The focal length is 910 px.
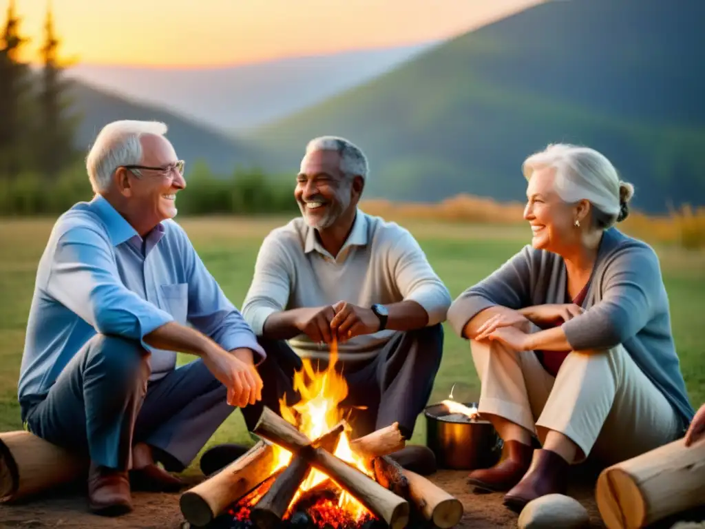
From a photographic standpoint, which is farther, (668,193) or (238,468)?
(668,193)

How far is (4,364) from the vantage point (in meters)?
6.63

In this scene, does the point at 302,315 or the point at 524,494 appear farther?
the point at 302,315

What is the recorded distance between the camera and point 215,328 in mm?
3926

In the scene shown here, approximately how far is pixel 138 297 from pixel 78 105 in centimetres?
1657

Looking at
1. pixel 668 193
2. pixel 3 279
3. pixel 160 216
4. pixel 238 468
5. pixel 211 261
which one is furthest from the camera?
pixel 668 193

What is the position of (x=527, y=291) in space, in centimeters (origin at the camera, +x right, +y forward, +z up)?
(78, 404, -12)

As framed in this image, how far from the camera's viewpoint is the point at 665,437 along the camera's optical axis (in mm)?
3553

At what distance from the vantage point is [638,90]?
25562 mm

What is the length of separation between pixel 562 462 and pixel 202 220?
15.6m

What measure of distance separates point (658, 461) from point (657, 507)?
0.16m

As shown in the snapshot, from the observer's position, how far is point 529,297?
159 inches

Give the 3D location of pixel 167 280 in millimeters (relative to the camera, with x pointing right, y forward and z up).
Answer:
(-793, 3891, -69)

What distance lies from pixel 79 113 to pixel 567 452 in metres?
17.3

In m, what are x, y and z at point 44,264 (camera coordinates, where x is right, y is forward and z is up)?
(-1.22, 3.59, 0.00)

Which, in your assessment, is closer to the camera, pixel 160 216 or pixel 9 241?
pixel 160 216

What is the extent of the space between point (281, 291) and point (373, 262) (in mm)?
454

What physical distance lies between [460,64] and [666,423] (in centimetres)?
2616

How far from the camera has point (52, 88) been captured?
18.4 m

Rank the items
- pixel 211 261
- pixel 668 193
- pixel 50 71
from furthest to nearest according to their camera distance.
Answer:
pixel 668 193
pixel 50 71
pixel 211 261

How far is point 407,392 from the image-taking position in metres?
3.86

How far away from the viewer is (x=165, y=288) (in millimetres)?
3863

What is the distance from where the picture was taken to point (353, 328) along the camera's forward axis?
12.5 ft
